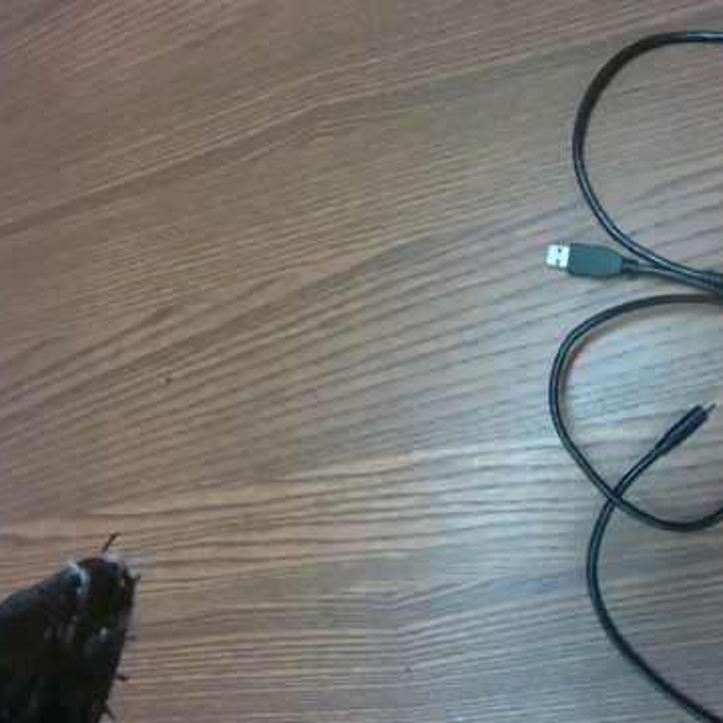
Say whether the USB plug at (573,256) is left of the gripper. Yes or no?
No
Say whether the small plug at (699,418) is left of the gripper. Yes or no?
No
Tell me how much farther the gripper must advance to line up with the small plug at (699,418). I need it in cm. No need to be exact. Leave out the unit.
21
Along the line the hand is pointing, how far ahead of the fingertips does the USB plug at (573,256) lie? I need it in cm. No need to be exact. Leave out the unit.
26
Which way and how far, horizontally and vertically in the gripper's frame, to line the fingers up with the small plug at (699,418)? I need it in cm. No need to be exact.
right: 12, then down: 9
